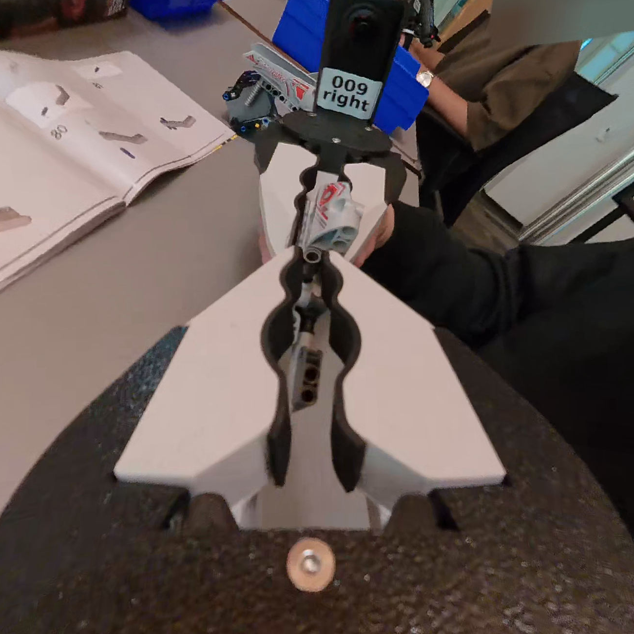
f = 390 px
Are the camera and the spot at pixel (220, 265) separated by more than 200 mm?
Yes.

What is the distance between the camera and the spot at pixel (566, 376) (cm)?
29.9 cm.

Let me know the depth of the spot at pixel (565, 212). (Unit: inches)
133.1 in.

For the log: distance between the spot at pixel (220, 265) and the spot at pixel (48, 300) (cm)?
11.4 cm.

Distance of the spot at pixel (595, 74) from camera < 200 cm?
No.

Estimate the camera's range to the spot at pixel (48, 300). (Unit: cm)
20.5 cm.

